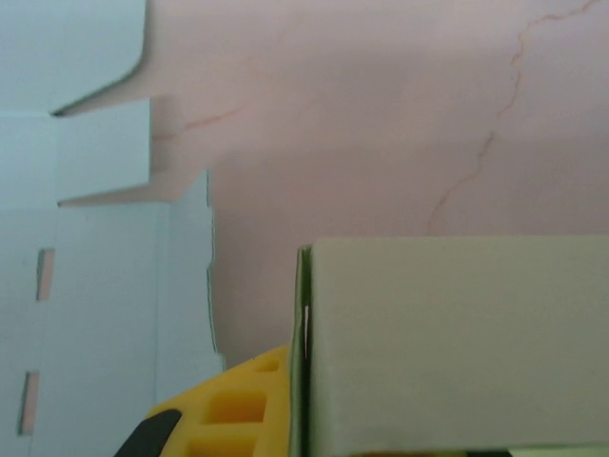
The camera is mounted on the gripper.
Operator: Could you estimate how far the spot at (336, 118) is from the camera?
Robot: 7.0 in
Operator: Along the viewing direction, how far away is the green box near (457, 343)?
Robot: 2.6 in
Operator: Would you say the spot at (566, 375) sits under 1 in away from the camera? Yes or no?
Robot: no
Operator: Under 5 in from the camera, the spot at (299, 87)? Yes or no?
Robot: no
Operator: which is deeper the spot at (158, 255) or the spot at (399, 300)
Robot: the spot at (158, 255)
Operator: What's the depth to the spot at (227, 213)?
Robot: 6.2 in
Operator: What's the depth to the spot at (197, 189)?
Robot: 6.3 in
Operator: Let me check the distance from the green box near (457, 343) to the spot at (399, 300).
Robot: 0.5 in
